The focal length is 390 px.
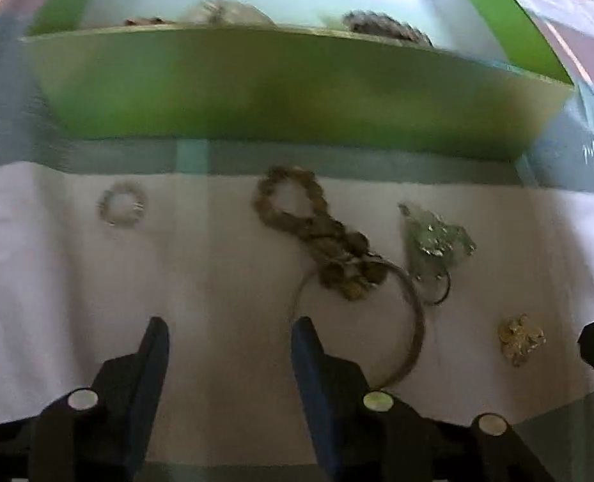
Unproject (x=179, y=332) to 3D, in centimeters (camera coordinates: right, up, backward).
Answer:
(-4.7, -3.8, -15.2)

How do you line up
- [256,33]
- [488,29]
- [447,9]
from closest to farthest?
[256,33]
[488,29]
[447,9]

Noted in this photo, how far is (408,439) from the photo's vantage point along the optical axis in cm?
6.8

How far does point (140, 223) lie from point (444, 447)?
151mm

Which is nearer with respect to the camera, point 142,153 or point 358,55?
point 358,55

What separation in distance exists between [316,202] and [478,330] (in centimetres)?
10.2

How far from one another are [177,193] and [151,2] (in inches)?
6.77

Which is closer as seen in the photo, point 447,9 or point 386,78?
point 386,78

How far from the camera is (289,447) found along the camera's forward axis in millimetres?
141

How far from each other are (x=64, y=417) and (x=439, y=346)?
154 mm

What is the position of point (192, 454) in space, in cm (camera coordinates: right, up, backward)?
(-3.7, -8.3, -13.2)

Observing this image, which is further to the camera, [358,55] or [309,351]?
[358,55]

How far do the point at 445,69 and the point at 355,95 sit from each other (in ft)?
0.146

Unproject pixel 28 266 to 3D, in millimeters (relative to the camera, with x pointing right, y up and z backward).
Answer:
(-119, -13, -147)

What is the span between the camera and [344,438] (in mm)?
72

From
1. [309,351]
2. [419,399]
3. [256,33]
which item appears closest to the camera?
[309,351]

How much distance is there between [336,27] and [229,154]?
0.463 ft

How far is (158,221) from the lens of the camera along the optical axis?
170mm

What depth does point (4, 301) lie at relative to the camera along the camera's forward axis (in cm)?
13.8

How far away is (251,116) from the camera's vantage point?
0.181m

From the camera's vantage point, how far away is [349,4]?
27.0cm

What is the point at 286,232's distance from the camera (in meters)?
0.179

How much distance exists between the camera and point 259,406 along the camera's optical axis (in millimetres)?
146
